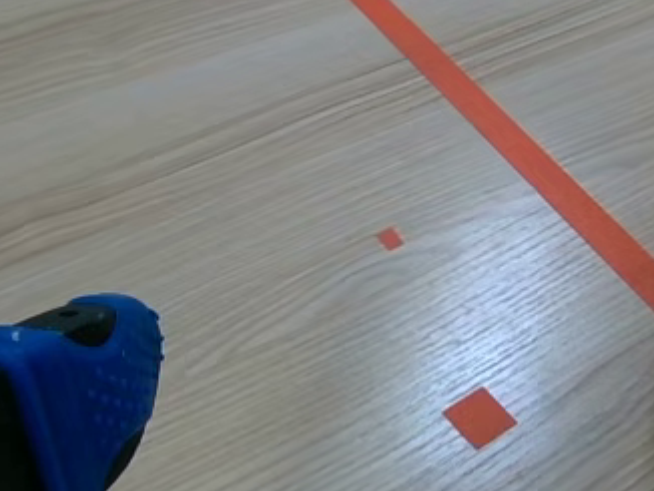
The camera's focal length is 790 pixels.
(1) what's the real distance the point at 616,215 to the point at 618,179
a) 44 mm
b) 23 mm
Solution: b
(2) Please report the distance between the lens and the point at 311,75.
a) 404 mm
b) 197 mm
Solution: a
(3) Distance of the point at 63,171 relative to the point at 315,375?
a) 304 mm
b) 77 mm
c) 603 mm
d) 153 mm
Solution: d
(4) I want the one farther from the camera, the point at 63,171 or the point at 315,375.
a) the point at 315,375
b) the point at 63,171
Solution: b
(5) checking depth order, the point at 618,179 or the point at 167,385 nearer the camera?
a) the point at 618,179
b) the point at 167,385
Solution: b
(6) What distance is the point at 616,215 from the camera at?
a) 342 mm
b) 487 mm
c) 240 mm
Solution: a
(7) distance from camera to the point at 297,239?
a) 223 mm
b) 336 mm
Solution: b
